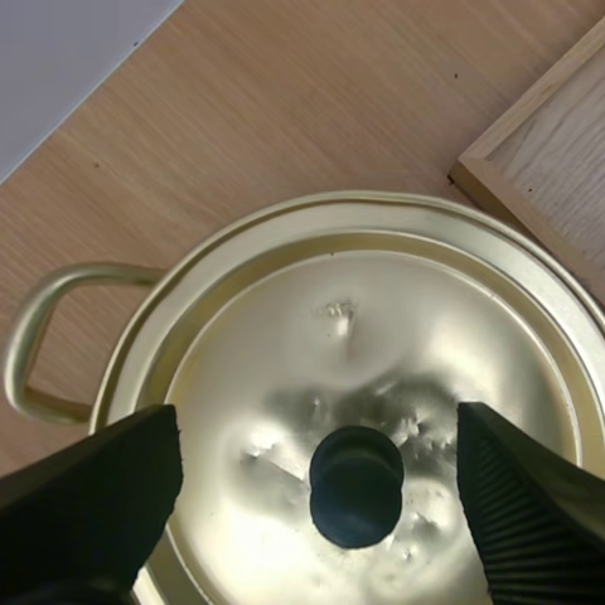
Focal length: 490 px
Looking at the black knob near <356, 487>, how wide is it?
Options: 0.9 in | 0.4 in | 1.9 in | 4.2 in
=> 0.9 in
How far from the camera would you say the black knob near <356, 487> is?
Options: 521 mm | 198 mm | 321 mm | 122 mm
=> 122 mm
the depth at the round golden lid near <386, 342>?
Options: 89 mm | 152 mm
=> 152 mm
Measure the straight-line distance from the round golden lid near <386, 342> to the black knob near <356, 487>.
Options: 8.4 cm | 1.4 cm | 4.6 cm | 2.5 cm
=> 4.6 cm
